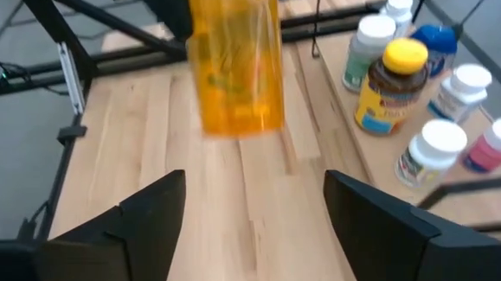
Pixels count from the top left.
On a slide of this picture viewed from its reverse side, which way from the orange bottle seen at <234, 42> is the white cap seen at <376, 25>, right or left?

left

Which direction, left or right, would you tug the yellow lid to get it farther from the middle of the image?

right

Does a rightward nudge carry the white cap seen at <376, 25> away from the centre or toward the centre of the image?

away from the centre

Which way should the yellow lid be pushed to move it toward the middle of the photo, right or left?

left

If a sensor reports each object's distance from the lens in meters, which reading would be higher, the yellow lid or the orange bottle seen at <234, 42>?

the yellow lid

